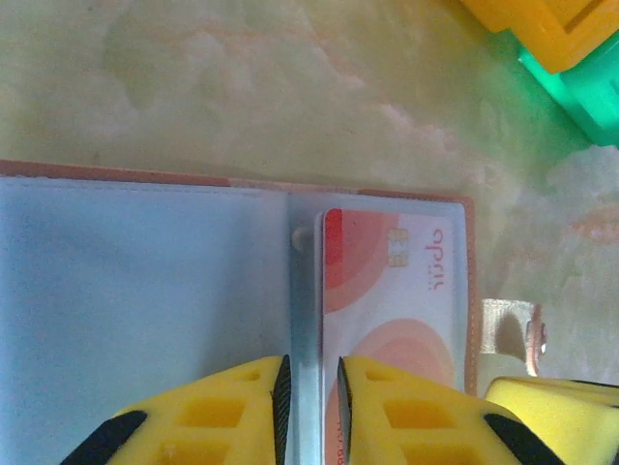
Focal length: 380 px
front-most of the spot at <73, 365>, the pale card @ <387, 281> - The spot at <73, 365>
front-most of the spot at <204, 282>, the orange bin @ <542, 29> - The spot at <204, 282>
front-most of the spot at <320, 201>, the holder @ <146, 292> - The holder @ <146, 292>
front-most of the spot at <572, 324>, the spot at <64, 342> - The spot at <64, 342>
